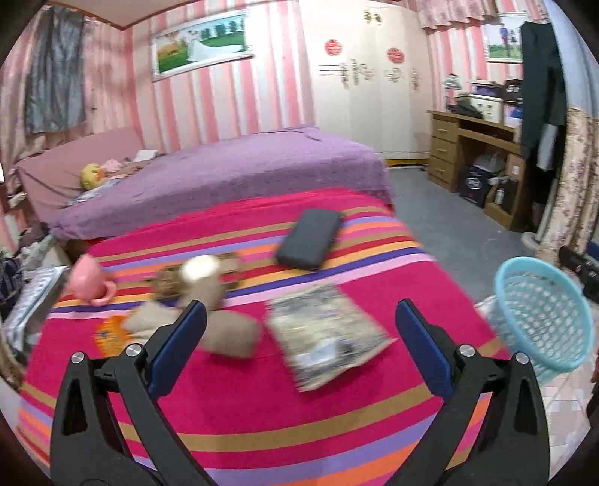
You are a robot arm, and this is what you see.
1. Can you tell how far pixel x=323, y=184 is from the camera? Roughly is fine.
Roughly 105 cm.
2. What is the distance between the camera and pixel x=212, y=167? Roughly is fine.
Close to 111 cm.
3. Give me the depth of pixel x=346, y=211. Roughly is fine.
I'd say 45 cm.
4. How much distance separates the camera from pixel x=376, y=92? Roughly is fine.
The camera is 207 cm from pixel x=376, y=92.
